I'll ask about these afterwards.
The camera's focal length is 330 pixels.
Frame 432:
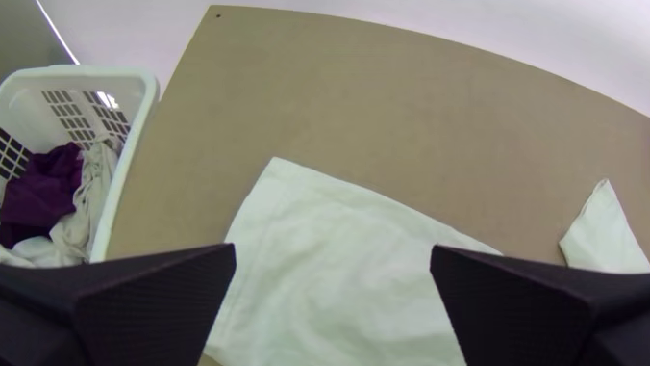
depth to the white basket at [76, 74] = 39.0 centimetres
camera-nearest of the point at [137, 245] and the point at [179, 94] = the point at [137, 245]
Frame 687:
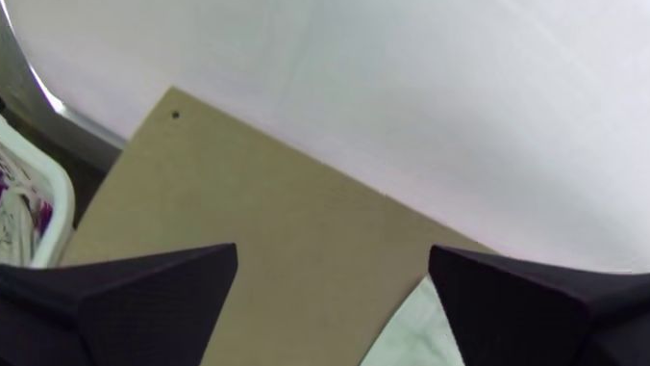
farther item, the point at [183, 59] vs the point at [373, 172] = the point at [373, 172]
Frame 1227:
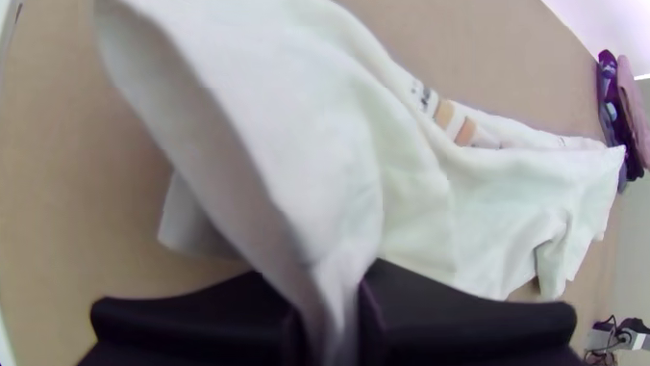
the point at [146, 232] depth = 15.1 centimetres
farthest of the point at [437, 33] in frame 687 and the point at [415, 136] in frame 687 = the point at [415, 136] in frame 687
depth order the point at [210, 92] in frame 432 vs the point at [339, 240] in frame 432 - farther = the point at [210, 92] in frame 432
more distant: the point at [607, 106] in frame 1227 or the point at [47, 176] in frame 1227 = the point at [607, 106] in frame 1227
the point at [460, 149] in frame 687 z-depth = 30.0 centimetres
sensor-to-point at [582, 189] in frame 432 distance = 36.3 centimetres
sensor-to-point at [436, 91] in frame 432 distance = 40.0 centimetres
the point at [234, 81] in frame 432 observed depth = 38.6 centimetres
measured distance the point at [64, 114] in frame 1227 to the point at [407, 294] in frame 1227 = 17.4 centimetres
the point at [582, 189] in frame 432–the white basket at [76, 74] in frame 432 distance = 77.0 centimetres
